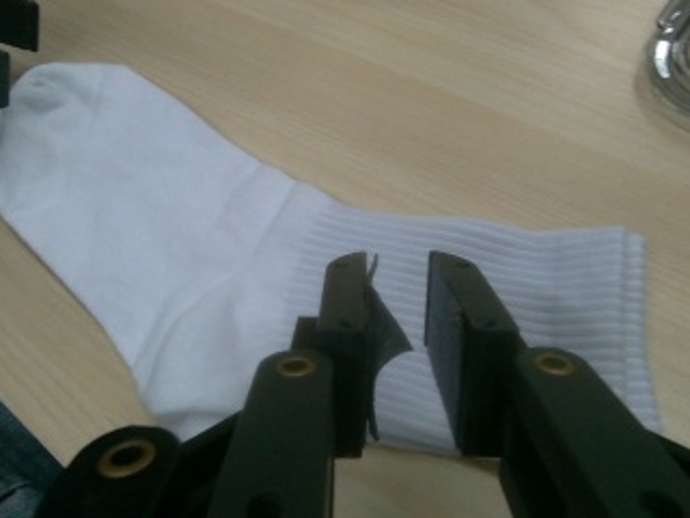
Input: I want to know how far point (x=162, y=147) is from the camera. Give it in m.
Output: 0.20 m
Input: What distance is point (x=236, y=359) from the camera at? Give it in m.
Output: 0.15 m
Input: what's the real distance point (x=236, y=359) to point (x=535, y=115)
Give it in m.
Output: 0.14 m
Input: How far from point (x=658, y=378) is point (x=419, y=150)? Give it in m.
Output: 0.11 m
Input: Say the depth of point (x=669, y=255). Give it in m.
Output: 0.15 m
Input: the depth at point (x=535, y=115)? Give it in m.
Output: 0.18 m
